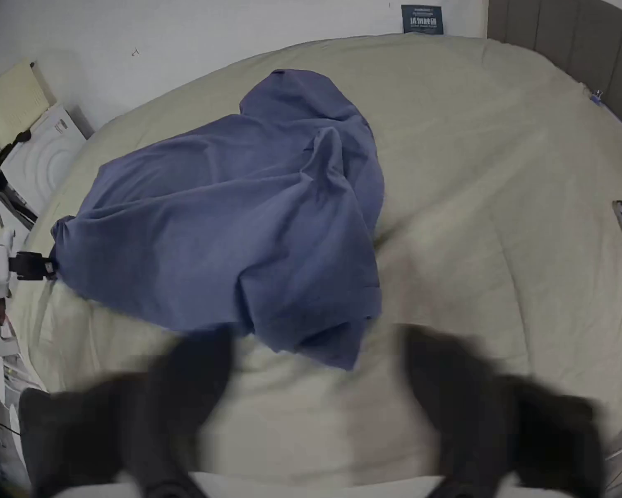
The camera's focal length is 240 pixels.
Has the spot at <409, 257> got more than 300 millimetres of space between it and the camera?
A: No
B: Yes
Answer:
A
Estimate the camera's range to the spot at <202, 322>.
A: 291 millimetres
B: 475 millimetres
C: 179 millimetres
Answer:
C
Need depth of the spot at <264, 402> from the camera.
A: 296 millimetres
B: 145 millimetres
C: 72 millimetres
Answer:
B
Hey, which is nearer the camera, the spot at <505, 354> or the spot at <204, 102>?
A: the spot at <204, 102>
B: the spot at <505, 354>
Answer:
B
Length of the straight line joining the spot at <505, 354> and the spot at <208, 221>?
A: 138 millimetres
B: 584 millimetres
C: 284 millimetres
Answer:
C
